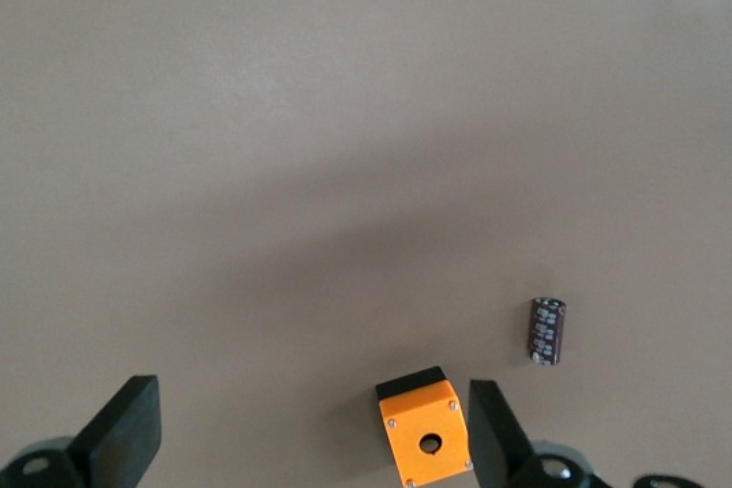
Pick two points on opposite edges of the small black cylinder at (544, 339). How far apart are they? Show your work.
Actual size: about 6.8 cm
Opposite edges: (543, 364), (548, 298)
Apparent size = sqrt((548 - 543)^2 + (364 - 298)^2) = 66 px
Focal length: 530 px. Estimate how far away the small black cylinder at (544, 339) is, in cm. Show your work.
Distance = focal length * actual size / apparent size = 530 * 6.8 / 66 = 54.6 cm
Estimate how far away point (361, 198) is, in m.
0.509
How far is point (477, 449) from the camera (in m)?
0.134
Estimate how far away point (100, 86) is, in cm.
47.1
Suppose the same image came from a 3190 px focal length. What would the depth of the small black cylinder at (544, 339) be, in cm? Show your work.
Distance = focal length * actual size / apparent size = 3190 * 6.8 / 66 = 328.7 cm
